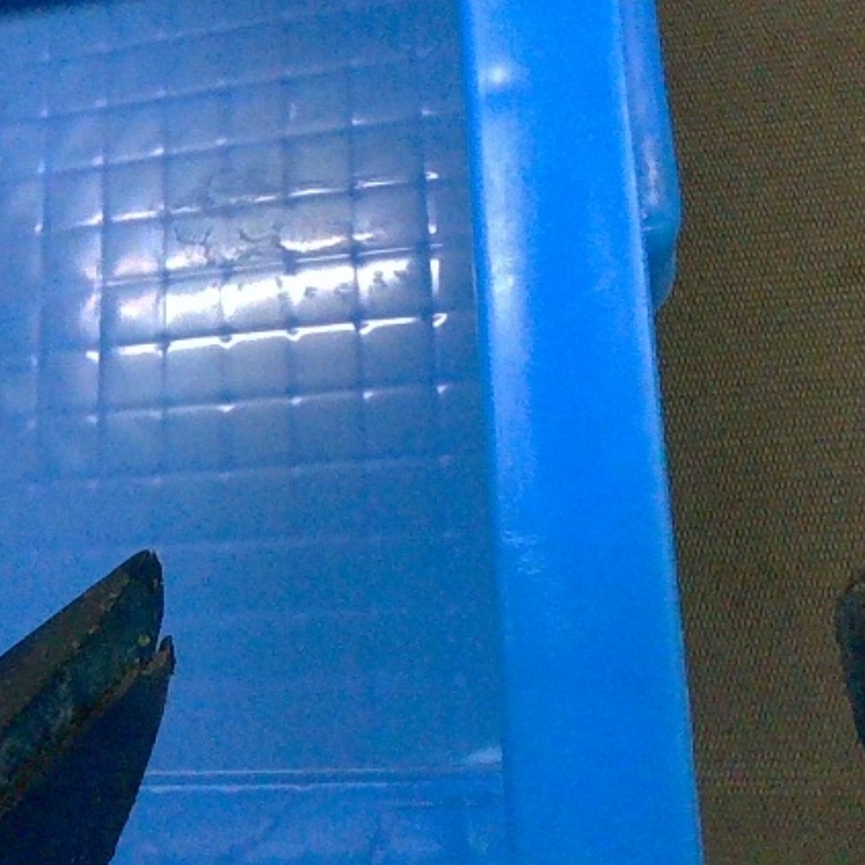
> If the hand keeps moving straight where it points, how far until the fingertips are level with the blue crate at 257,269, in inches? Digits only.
6.4
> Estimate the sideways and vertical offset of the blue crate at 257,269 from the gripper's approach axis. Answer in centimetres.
left 6.5 and down 2.6
